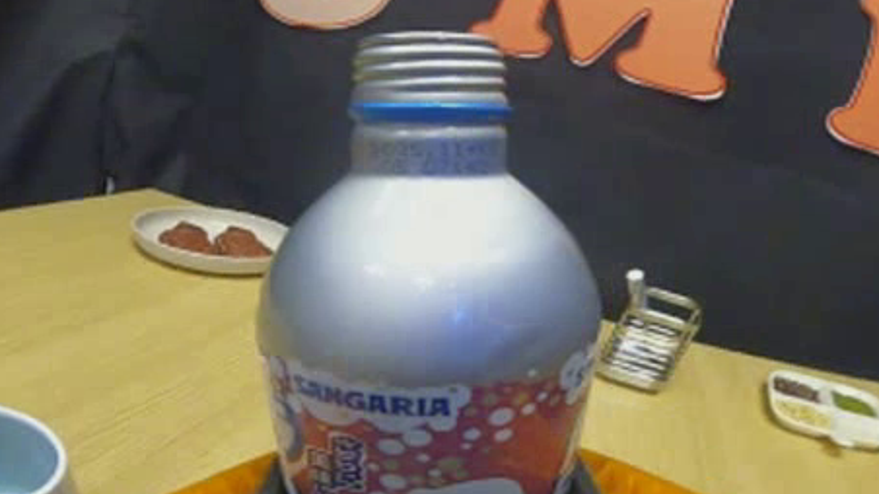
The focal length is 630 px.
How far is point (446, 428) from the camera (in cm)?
10.3
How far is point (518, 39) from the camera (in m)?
0.825
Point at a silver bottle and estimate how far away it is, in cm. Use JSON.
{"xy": [434, 300], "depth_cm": 10.1}
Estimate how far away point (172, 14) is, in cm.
100.5
